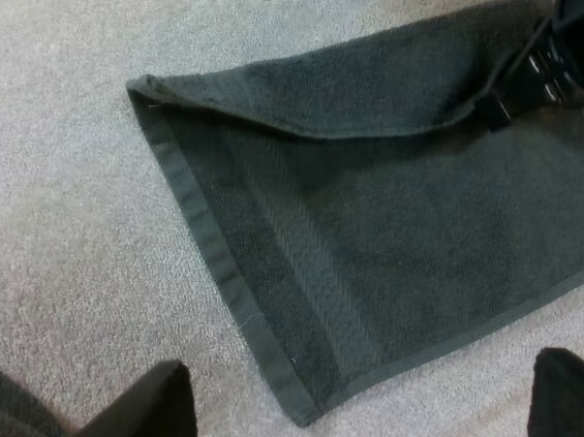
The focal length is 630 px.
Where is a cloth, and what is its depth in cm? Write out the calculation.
Location: (371, 230)
Edge pixels: (335, 47), (481, 336)
Apparent span = √((481 - 335)² + (336 - 47)²) = 324 px
Physical span ≈ 21.5 cm
Distance = focal length · physical span / apparent span = 630 · 21.5 / 324 = 41.8 cm
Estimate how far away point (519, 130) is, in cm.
42.7
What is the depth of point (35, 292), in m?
0.39
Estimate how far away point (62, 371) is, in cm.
37.8
